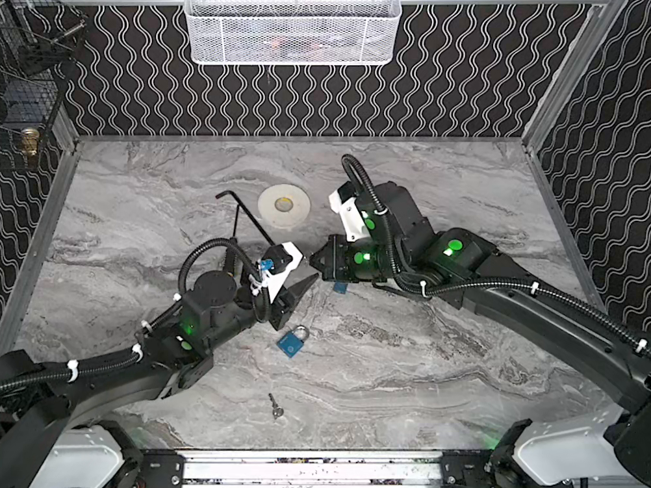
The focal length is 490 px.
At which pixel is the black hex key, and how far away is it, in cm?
(229, 192), 111.7 cm
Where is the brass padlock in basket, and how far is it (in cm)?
(29, 134), 82.3 cm
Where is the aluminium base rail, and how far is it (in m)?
(213, 480), 0.770 m
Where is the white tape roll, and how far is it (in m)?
(284, 206), 1.088 m
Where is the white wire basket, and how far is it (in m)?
(316, 25), 0.617 m
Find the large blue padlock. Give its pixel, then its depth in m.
(293, 341), 0.889 m
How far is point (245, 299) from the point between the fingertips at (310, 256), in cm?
13.4
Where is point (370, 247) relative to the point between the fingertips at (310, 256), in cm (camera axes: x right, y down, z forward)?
7.2, -2.9, -12.1
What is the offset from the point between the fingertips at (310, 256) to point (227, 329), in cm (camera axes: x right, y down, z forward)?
-12.3, 8.9, -9.5
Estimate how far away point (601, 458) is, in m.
0.52
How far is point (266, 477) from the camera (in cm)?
77.2
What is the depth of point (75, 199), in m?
1.12
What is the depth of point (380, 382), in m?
0.86
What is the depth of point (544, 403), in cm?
83.6
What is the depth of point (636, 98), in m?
0.90
